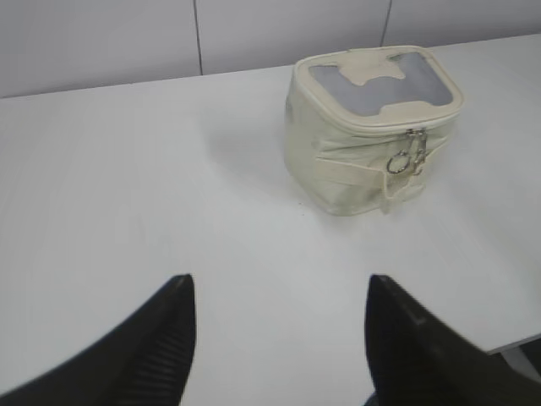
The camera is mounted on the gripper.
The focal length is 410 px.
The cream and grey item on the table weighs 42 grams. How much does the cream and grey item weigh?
The cream and grey item weighs 42 grams.
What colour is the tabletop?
White
In this image, which is closer: the point at [325, 37] or the point at [274, 369]? Use a full sentence.
Of the point at [325, 37] and the point at [274, 369], the camera is closer to the point at [274, 369].
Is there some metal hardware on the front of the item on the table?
Yes, there is
Please tell me whether the point at [532, 128] or the bag seen at [372, 127] is farther from the camera. Use a full sentence.
Between the point at [532, 128] and the bag seen at [372, 127], the one lying at greater depth is the point at [532, 128].
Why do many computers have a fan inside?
A fan moves air through the computer to carry heat away from its parts.
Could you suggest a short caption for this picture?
A lone pouch awaiting the gripper
